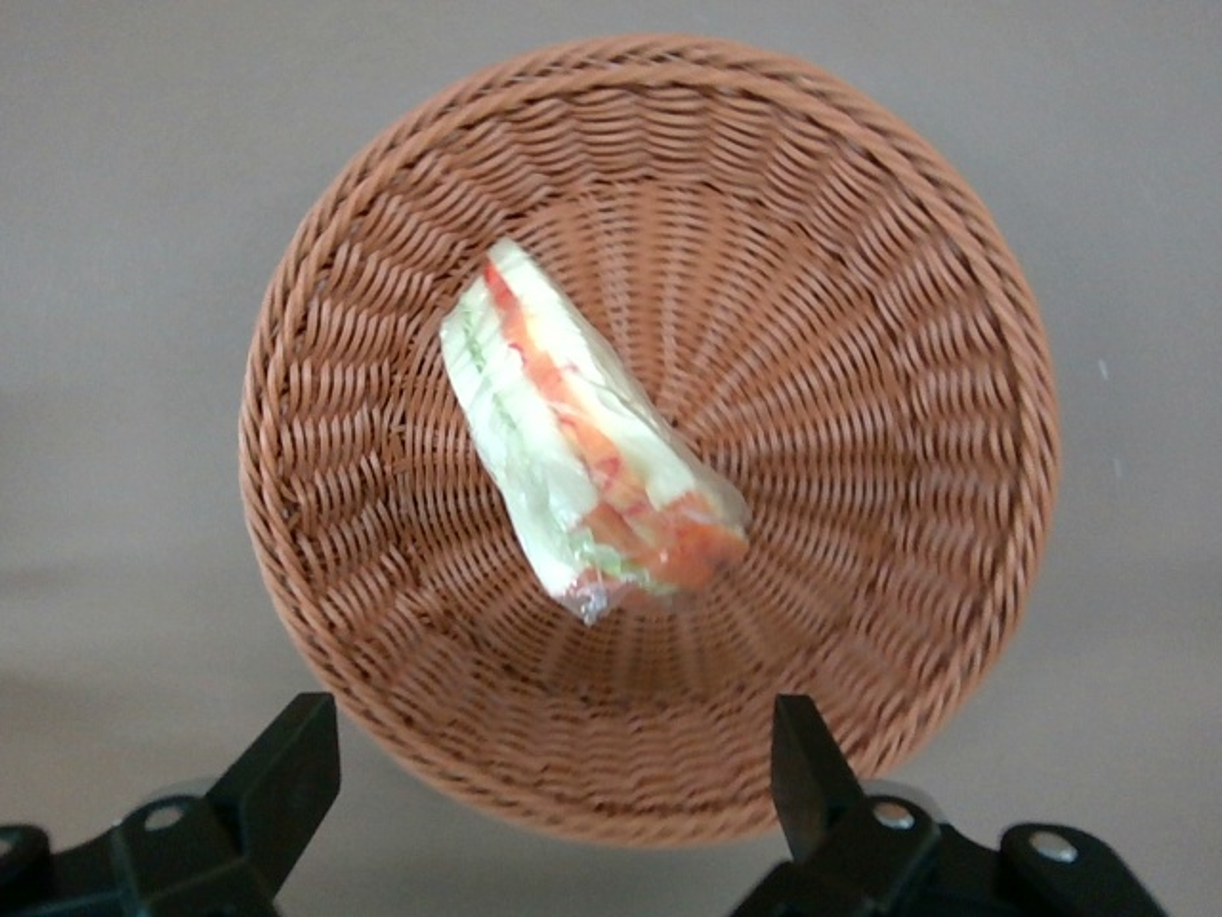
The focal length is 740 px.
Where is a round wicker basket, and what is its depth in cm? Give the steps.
Location: (346, 287)
Edges: (279, 614), (1016, 264)
Size in the image = sqrt((1016 - 279)**2 + (614 - 264)**2) = 816 px
Real size ~ 28.9 cm
Depth = focal length * real size / size in the image = 740 * 28.9 / 816 = 26.2 cm
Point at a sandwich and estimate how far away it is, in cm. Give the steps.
Location: (583, 449)
Edges: (504, 499), (637, 384)
Size in the image = sqrt((637 - 504)**2 + (499 - 384)**2) = 176 px
Real size ~ 5.3 cm
Depth = focal length * real size / size in the image = 740 * 5.3 / 176 = 22.3 cm
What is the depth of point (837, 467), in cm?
29.8
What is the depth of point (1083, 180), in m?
0.293
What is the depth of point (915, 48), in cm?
28.7
